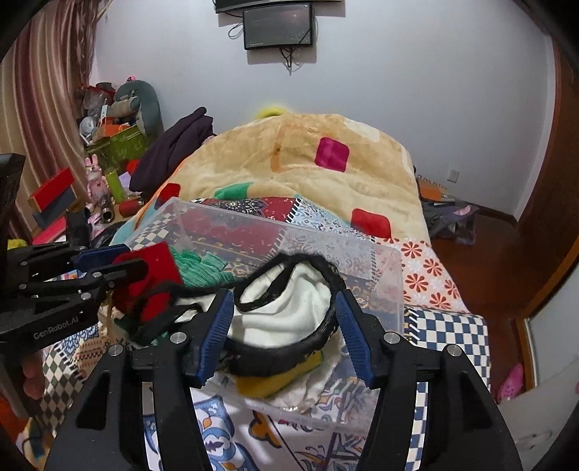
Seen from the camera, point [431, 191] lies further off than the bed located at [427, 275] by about 75 centimetres.
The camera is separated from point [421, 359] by 6 centimetres.
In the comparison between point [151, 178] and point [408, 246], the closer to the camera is point [408, 246].
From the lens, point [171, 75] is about 113 centimetres away.
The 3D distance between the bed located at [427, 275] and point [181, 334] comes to 37 centimetres.
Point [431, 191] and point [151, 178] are 138 centimetres apart.
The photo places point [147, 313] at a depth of 13 centimetres.
